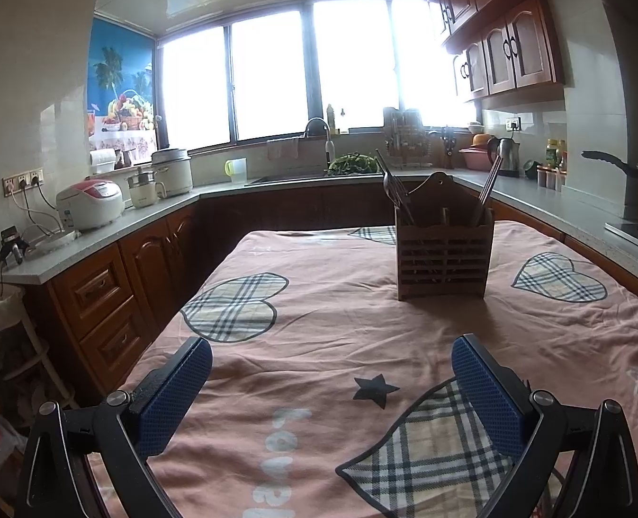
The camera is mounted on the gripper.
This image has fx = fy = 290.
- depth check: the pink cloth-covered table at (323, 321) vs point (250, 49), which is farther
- Point (250, 49).
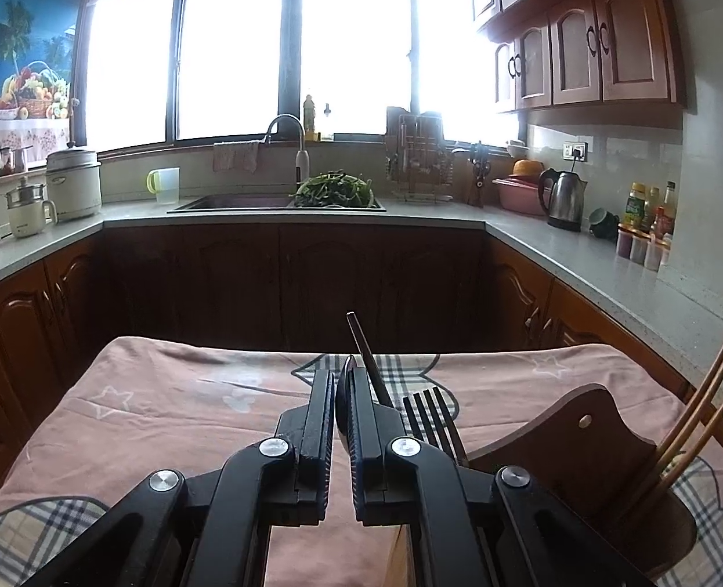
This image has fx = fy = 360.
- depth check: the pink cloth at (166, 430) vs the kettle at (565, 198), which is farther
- The kettle.
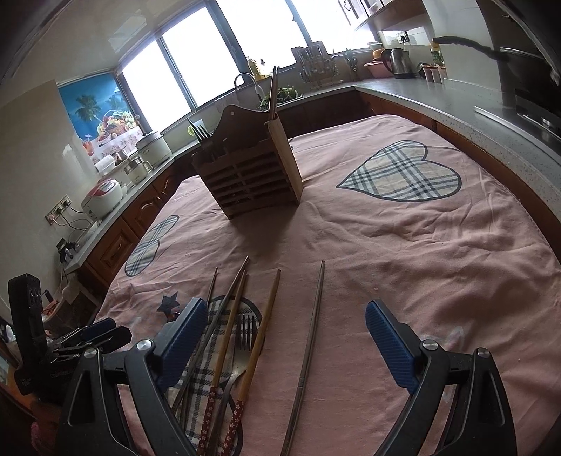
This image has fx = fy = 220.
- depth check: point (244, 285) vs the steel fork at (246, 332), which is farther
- Point (244, 285).
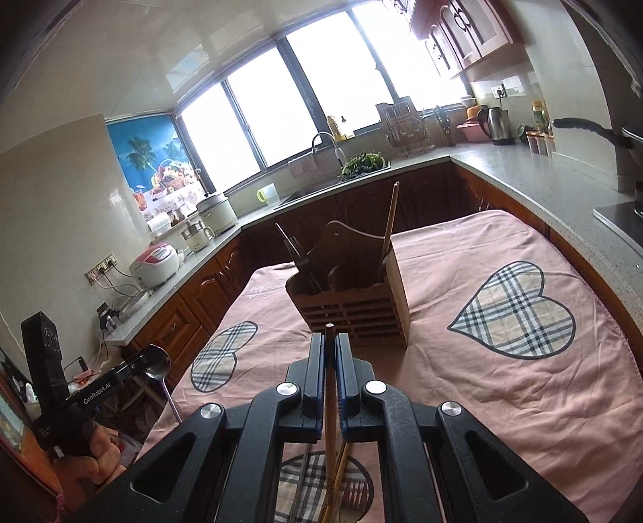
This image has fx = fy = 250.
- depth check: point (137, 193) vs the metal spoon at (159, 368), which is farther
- Point (137, 193).
